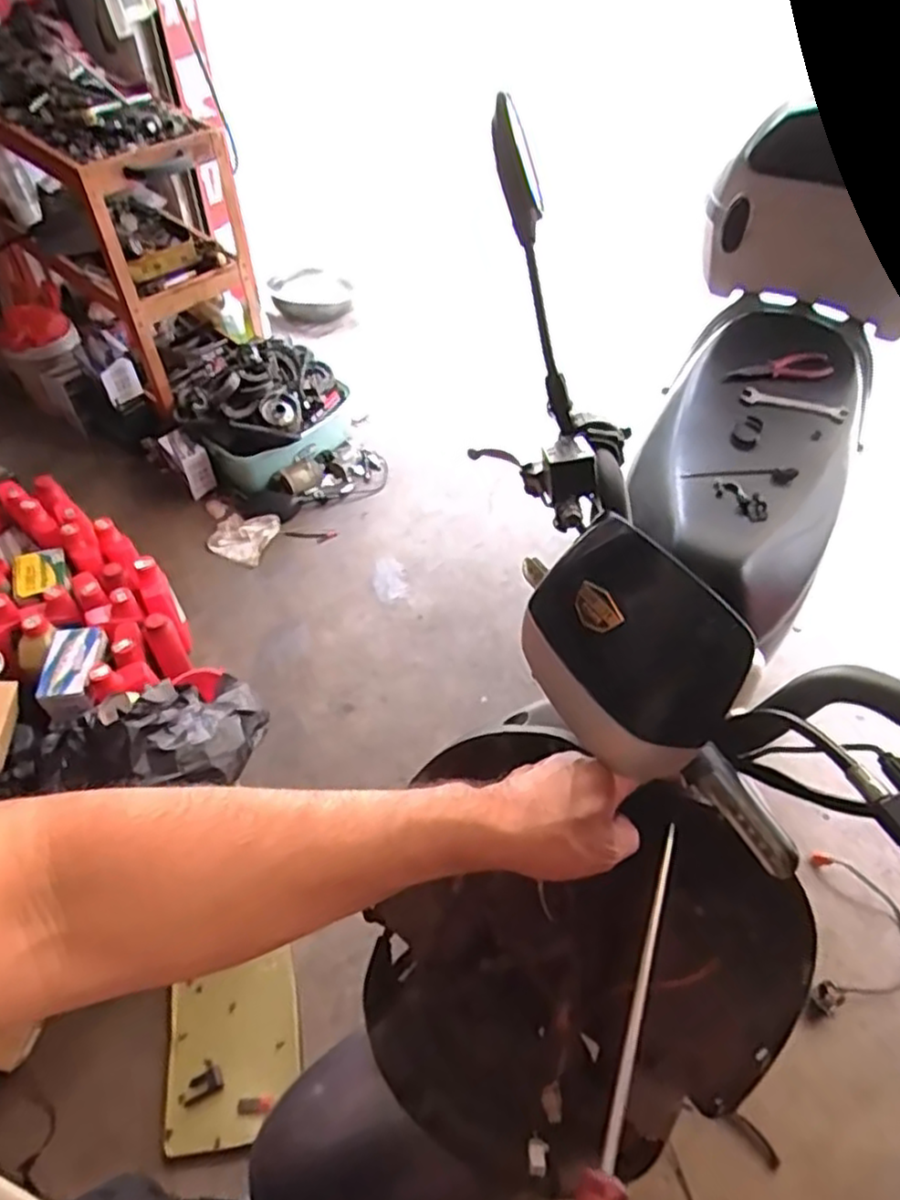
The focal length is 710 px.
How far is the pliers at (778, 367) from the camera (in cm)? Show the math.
Edge pixels: (725, 375), (833, 373)
Actual span across the line of sight ≈ 16.8 cm
Span in the image = sqrt((833 - 725)^2 + (375 - 373)^2) = 108 px
Distance = focal length * actual span / span in the image = 710 * 16.8 / 108 = 110.4 cm
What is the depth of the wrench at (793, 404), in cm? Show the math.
Edge pixels: (740, 394), (845, 418)
Actual span across the line of sight ≈ 16.3 cm
Span in the image = sqrt((845 - 740)^2 + (418 - 394)^2) = 108 px
Distance = focal length * actual span / span in the image = 710 * 16.3 / 108 = 107.2 cm
